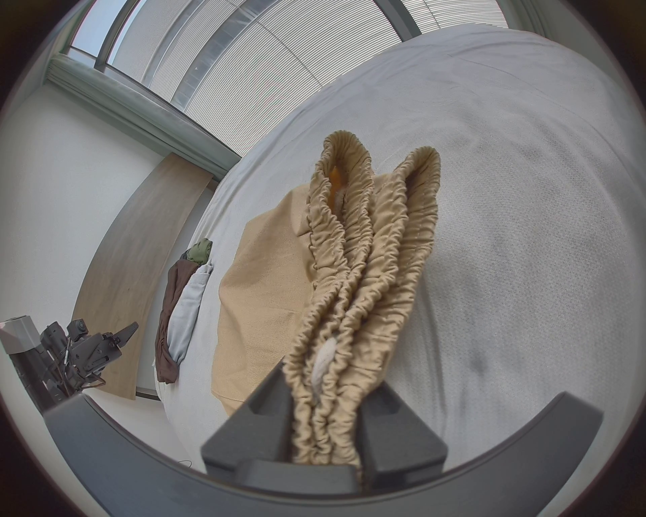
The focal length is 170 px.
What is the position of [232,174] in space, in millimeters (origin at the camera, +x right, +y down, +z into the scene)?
(-560, -521, 944)

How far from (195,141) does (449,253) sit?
144.7cm

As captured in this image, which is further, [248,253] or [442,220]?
[248,253]

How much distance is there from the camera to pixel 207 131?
0.932m

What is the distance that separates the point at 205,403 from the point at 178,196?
1214 mm

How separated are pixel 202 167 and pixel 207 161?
0.226ft

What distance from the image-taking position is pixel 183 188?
939 millimetres

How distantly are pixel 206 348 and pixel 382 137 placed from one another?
428 mm

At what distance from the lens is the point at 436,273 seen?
0.093m

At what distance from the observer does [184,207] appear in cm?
91.8

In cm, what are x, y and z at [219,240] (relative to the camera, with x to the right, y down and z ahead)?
(-28.8, -5.1, 44.5)

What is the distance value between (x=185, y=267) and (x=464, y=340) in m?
0.621

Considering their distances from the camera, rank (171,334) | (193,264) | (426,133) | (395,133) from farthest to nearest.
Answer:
(193,264)
(171,334)
(395,133)
(426,133)

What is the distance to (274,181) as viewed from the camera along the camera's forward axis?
0.340 m

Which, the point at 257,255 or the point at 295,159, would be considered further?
the point at 295,159

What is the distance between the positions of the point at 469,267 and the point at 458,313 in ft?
0.088

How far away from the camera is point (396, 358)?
89mm

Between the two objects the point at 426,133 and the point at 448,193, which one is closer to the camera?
the point at 448,193

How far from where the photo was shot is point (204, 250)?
455 mm

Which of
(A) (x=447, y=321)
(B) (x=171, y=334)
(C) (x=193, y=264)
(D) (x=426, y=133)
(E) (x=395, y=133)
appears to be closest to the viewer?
(A) (x=447, y=321)

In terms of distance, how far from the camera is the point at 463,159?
10.1cm

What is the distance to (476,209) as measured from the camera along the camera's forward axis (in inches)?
3.40

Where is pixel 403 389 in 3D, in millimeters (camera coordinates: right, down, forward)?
(46, 74, 79)
